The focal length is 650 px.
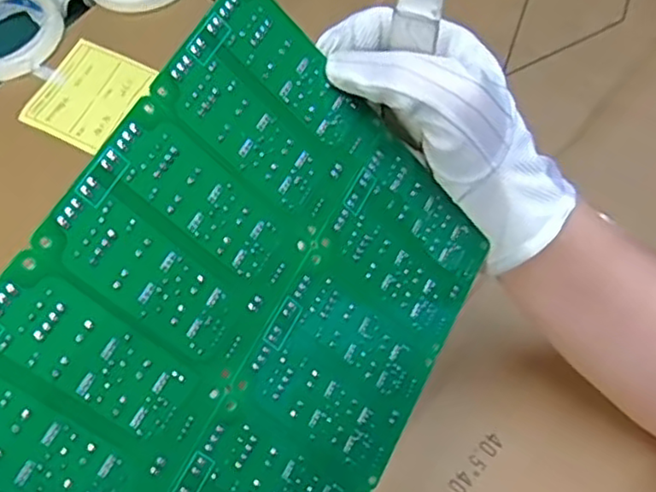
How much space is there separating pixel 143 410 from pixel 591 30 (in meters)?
0.521

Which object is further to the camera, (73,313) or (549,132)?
(549,132)

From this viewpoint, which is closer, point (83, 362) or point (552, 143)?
point (83, 362)

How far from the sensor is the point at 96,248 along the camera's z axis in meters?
0.220

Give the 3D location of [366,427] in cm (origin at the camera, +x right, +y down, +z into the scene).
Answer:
(1.7, 8.0, 28.1)

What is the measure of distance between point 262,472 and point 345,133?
146 mm

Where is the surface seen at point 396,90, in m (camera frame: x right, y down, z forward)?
(0.028, -0.063, 0.275)

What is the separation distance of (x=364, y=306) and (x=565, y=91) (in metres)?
0.423

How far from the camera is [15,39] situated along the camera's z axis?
23.64 inches

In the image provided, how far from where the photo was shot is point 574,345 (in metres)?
0.375

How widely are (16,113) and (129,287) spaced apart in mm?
398

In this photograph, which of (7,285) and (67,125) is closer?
(7,285)

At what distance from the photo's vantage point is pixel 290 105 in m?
0.272

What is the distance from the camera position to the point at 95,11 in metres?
0.590

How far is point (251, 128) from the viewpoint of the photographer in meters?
0.260

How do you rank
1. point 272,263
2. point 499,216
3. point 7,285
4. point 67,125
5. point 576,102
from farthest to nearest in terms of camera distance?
point 576,102 > point 67,125 > point 499,216 > point 272,263 > point 7,285

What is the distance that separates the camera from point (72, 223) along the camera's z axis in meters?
0.216

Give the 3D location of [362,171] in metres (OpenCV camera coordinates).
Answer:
(0.015, -0.032, 0.291)

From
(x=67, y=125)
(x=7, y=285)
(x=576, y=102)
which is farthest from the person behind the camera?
(x=576, y=102)

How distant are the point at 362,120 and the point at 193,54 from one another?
0.266ft

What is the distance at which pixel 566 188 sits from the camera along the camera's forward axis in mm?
320

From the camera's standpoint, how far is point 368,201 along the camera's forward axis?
293mm

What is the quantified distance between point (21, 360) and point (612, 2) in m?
0.565
